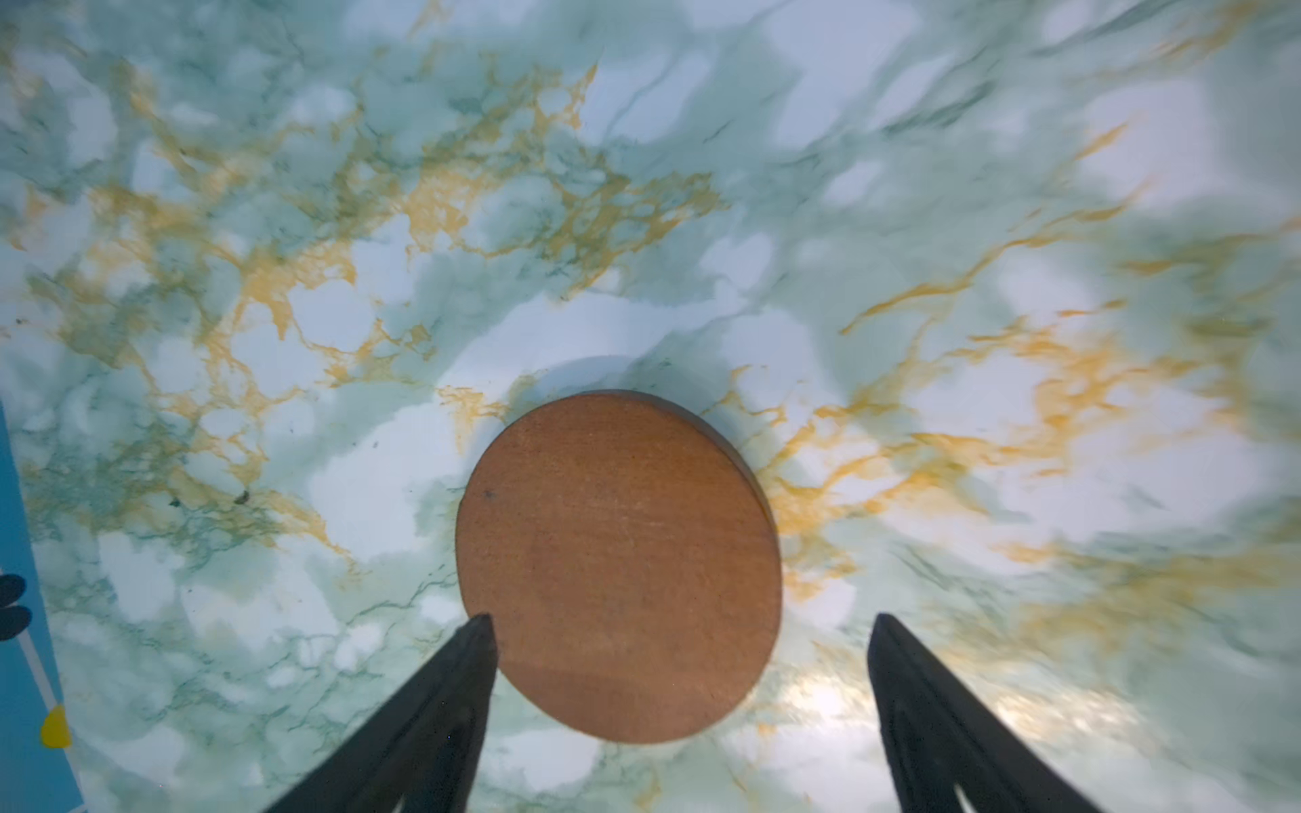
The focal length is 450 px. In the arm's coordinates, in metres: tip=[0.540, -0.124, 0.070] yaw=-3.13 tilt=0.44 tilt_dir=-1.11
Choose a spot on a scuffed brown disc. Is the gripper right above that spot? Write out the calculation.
Scuffed brown disc: pixel (621, 563)
Going straight down, the gripper lands at: (703, 547)
Offset right in the picture ≈ -0.027 m
Offset up in the picture ≈ -0.008 m
Picture right, in the arm's axes = (cos(yaw), sin(yaw)) = (cos(-3.13), sin(-3.13)) = (-1.000, -0.012)
Picture up, in the arm's axes = (-sin(yaw), cos(yaw)) = (0.012, -1.000)
Move = offset right · picture right + offset up · picture up = -0.027 · (-1.000, -0.012) + (-0.008) · (0.012, -1.000) = (0.027, 0.008) m
New position = tip + move = (0.540, -0.124) + (0.027, 0.008) = (0.567, -0.116) m
Length of the move = √(0.027² + 0.008²) = 0.028 m
Lined up (within 0.02 m)? 0.028 ≥ 0.02, so no
